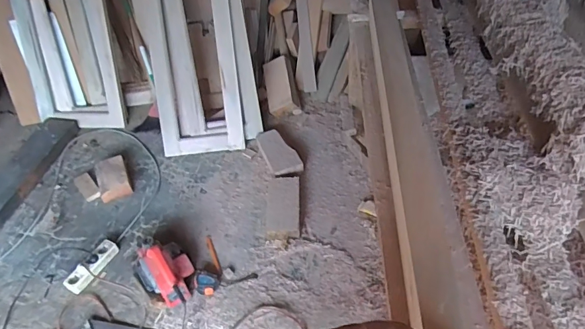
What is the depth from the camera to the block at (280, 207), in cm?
164.1
